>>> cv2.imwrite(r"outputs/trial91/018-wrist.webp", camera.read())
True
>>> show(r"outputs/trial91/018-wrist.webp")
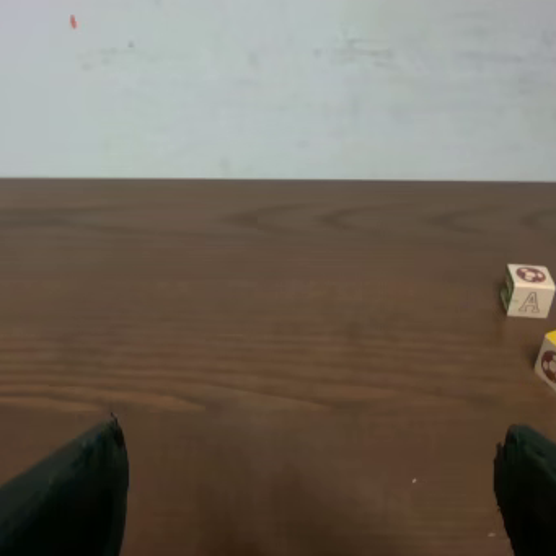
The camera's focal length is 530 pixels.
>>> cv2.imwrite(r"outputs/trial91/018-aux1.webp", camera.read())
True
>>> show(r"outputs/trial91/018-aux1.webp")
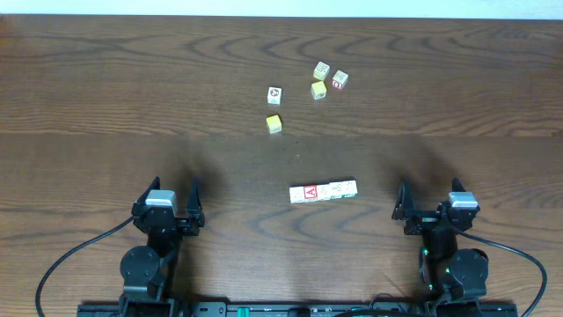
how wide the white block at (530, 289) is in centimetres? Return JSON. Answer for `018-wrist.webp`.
{"value_cm": 3.4}
